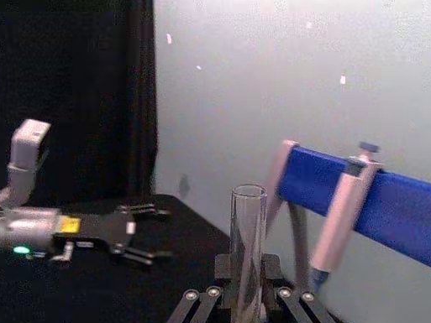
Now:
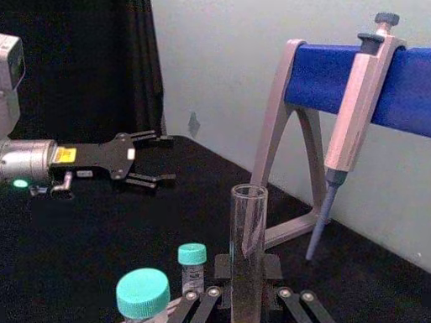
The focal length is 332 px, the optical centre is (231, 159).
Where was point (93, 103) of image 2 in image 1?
[88, 155]
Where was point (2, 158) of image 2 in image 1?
[9, 224]
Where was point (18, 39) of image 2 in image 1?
[47, 125]
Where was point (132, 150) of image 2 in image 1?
[132, 224]
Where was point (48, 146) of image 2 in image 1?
[54, 215]
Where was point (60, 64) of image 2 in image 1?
[62, 116]
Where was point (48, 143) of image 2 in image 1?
[54, 212]
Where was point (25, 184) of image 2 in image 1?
[27, 250]
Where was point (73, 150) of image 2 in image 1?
[76, 220]
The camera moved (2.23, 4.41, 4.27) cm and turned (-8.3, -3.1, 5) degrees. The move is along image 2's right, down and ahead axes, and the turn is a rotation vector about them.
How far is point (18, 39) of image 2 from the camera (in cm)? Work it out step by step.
In image 1: (47, 125)
Lens distortion: small
Without the rotation = (47, 125) rotated by (8.3, 3.1, -5) degrees = (62, 93)
Disparity in y = 93 − 39 = 54 px
Pixels from centre = 93 − 159 = -66 px
Depth = (focal length × move down − pixels from centre × move ahead) / disparity = (332 × 4.41 − (-66) × 4.27) / 54 = (1464.12 − (-281.82)) / 54 = 1745.94 / 54 = 32.3 cm
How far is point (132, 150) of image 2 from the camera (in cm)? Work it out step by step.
In image 1: (132, 224)
Lens distortion: small
Without the rotation = (132, 224) rotated by (8.3, 3.1, -5) degrees = (157, 182)
Disparity in y = 182 − 150 = 32 px
Pixels from centre = 182 − 159 = 23 px
Depth = (focal length × move down − pixels from centre × move ahead) / disparity = (332 × 4.41 − 23 × 4.27) / 32 = (1464.12 − 98.21) / 32 = 1365.91 / 32 = 42.7 cm
